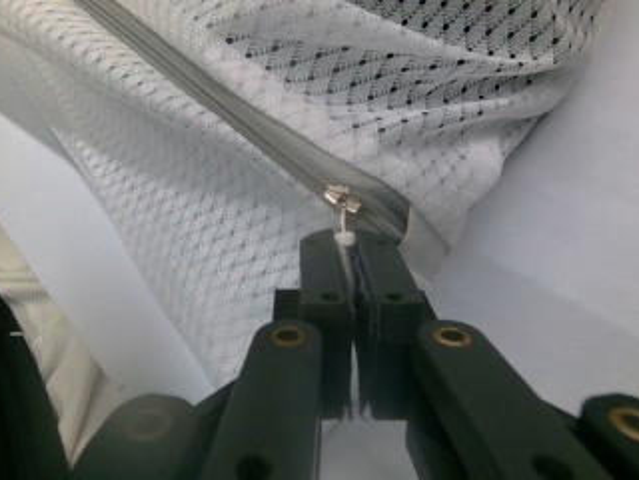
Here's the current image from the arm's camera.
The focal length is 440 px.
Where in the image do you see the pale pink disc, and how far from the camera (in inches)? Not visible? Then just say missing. missing
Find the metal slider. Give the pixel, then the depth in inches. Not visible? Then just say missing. (342,201), 5.1 inches
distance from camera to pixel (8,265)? The photo places pixel (8,265) at a depth of 12.6 inches.
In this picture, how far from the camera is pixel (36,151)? The photo places pixel (36,151) at a depth of 8.8 inches.
